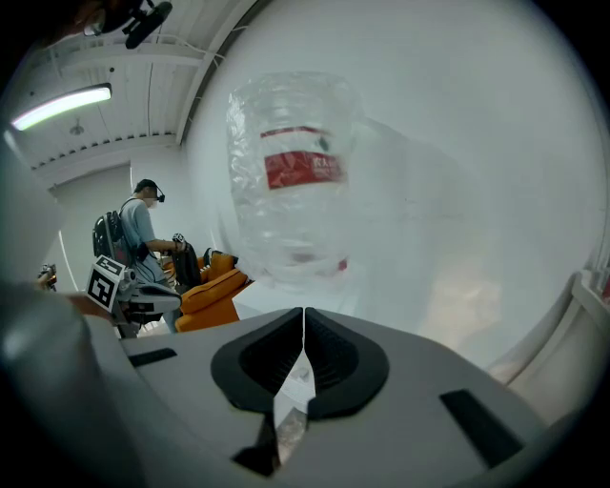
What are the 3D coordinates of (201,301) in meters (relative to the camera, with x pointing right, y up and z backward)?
(-0.603, -0.347, -0.685)

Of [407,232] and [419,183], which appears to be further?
[407,232]

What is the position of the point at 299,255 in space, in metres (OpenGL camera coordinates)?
(-0.013, -0.029, -0.282)

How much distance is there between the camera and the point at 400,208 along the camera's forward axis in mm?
364

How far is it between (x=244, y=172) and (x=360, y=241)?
0.40m

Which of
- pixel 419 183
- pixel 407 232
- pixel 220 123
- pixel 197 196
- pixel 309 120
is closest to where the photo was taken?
pixel 309 120

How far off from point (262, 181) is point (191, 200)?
8.658 feet

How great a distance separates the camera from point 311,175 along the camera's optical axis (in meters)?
0.23

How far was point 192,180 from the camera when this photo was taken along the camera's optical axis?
1.81 meters

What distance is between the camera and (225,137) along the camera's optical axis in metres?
0.86

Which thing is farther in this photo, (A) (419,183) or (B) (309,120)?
(A) (419,183)

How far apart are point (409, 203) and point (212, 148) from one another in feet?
5.12

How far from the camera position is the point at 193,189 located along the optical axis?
5.903 feet

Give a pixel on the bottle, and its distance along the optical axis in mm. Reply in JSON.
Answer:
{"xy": [292, 171], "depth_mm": 216}

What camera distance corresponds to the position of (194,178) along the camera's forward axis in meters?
1.66

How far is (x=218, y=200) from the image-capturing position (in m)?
1.21

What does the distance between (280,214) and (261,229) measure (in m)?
0.05

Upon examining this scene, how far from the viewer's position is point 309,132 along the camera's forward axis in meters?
0.21
